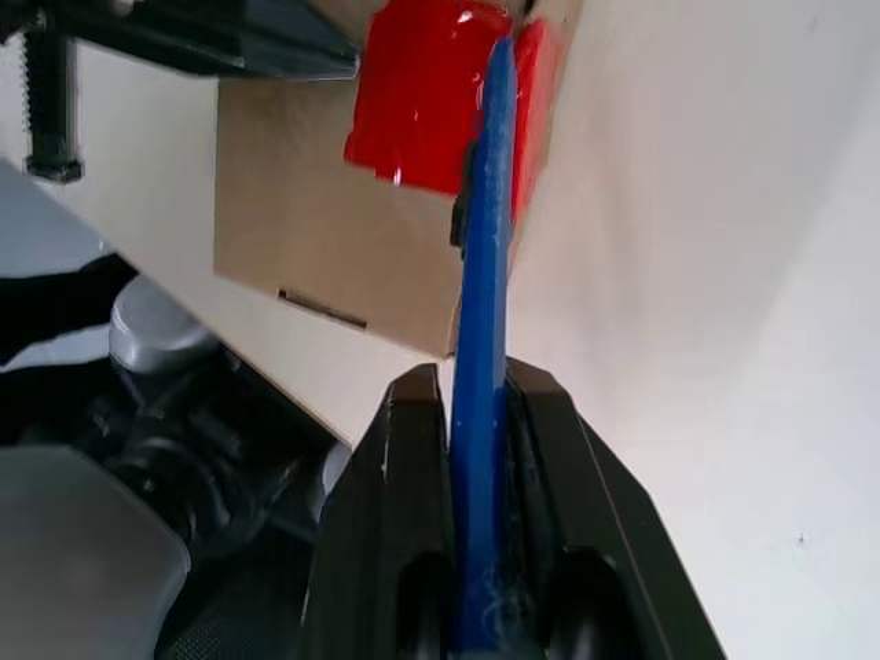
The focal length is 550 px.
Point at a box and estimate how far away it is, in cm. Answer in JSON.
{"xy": [349, 246], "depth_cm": 16.4}
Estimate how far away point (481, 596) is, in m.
0.06
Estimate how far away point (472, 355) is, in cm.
7.6
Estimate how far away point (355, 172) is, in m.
0.16
